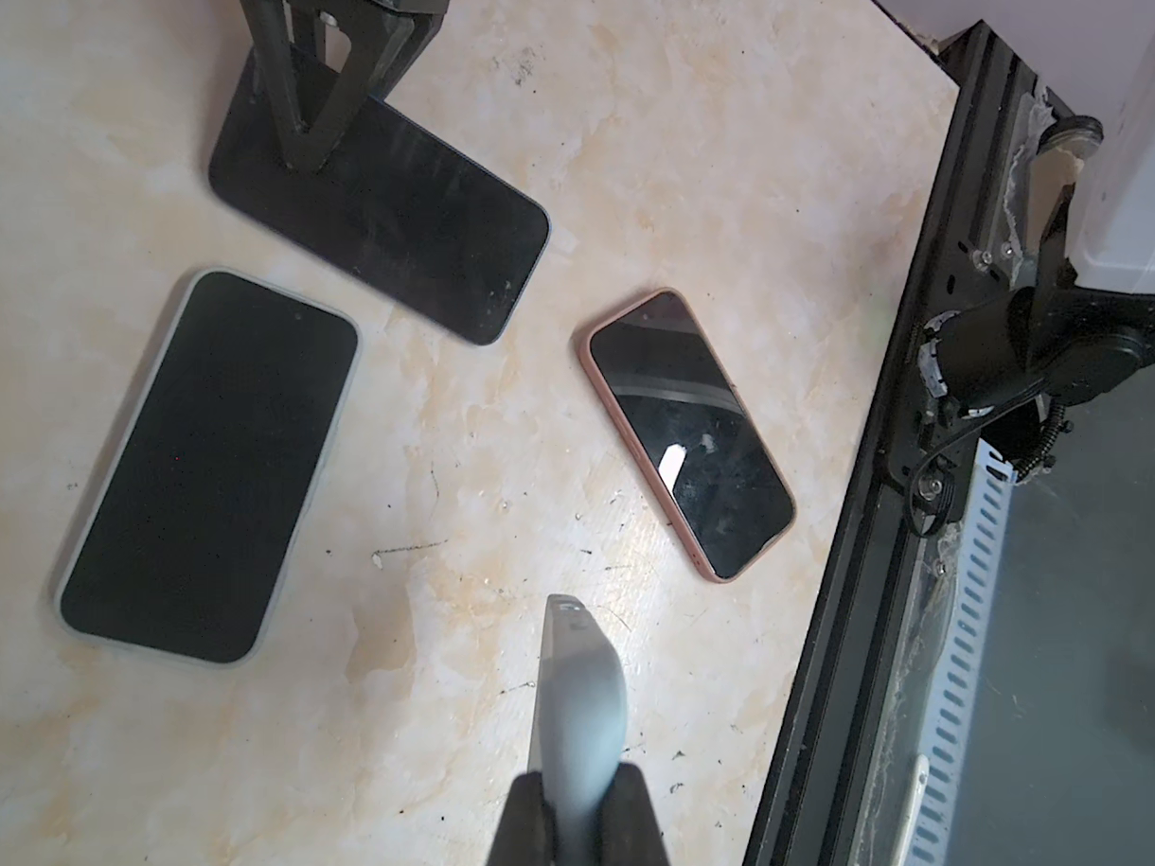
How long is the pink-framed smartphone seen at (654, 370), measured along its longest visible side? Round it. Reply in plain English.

The estimate for the length of the pink-framed smartphone seen at (654, 370) is 0.15 metres.

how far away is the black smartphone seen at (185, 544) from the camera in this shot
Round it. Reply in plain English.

The camera sees the black smartphone seen at (185, 544) at a depth of 0.26 metres.

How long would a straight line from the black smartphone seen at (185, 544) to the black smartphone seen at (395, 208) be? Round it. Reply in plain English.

The straight-line distance between the black smartphone seen at (185, 544) and the black smartphone seen at (395, 208) is 0.17 metres.

